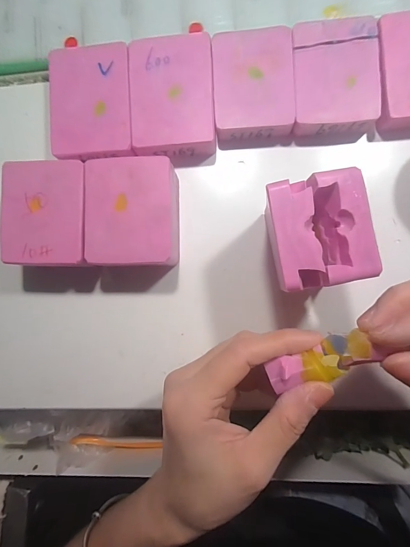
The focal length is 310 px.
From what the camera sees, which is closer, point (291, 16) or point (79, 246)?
point (79, 246)

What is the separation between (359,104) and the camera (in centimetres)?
20.2

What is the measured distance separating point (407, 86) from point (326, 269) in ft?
0.491

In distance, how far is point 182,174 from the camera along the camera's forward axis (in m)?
0.228

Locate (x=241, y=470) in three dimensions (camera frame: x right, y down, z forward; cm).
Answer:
(1.7, 9.2, 14.3)

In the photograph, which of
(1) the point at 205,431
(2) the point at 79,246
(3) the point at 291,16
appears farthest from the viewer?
(3) the point at 291,16

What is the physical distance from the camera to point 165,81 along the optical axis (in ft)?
0.691

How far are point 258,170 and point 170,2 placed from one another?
0.463 ft

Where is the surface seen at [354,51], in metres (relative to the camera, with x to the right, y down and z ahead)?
(0.098, -0.146, 0.202)

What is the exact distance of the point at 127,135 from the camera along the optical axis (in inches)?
8.41

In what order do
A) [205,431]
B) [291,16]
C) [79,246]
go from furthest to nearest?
1. [291,16]
2. [79,246]
3. [205,431]

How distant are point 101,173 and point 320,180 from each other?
0.437ft

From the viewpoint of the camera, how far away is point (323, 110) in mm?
204

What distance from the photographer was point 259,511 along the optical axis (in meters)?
0.279

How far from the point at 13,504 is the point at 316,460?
29.6cm

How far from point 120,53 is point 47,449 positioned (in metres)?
0.360

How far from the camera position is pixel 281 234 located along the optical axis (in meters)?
0.153

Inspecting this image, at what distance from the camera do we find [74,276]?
0.229 meters

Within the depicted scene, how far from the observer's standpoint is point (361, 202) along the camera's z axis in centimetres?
15.0

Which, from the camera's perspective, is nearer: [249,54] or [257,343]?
[257,343]

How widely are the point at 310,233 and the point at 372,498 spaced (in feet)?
1.001

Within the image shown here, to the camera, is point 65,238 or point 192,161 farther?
point 192,161

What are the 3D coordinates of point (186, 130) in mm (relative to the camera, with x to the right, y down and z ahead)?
(-13, -98, 210)
